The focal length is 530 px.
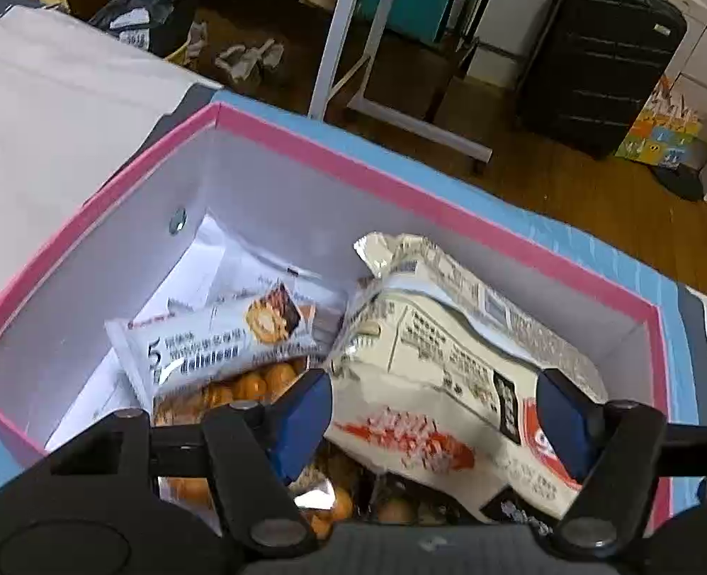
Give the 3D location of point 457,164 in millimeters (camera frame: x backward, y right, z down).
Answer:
(-1246, 249, -298)

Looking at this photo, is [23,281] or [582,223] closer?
[23,281]

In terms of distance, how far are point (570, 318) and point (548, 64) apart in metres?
1.24

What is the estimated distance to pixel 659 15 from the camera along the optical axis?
42.08 inches

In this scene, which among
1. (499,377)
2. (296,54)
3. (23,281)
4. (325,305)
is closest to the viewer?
(23,281)

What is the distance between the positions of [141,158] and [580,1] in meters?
1.30

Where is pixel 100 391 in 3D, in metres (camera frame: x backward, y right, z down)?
(-0.265, -0.141, 0.058)

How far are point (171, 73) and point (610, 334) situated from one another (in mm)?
469

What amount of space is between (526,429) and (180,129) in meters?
0.22

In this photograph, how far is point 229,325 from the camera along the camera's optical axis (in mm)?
242

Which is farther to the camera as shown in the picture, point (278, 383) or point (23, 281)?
point (278, 383)

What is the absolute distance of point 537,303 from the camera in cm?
29.6

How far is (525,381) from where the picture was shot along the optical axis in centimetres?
22.5

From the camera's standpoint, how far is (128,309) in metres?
0.29

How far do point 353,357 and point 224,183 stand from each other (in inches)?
6.74

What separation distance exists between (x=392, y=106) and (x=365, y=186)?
1.10m

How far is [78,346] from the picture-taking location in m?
0.24

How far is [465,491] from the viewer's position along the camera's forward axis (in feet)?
0.62

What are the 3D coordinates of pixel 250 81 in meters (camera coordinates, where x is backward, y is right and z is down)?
(-1.242, -0.270, -0.506)

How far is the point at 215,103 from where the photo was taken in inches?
10.86

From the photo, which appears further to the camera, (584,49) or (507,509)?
(584,49)

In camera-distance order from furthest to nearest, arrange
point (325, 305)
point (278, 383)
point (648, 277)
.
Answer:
point (648, 277)
point (325, 305)
point (278, 383)

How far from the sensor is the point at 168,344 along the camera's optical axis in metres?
0.23
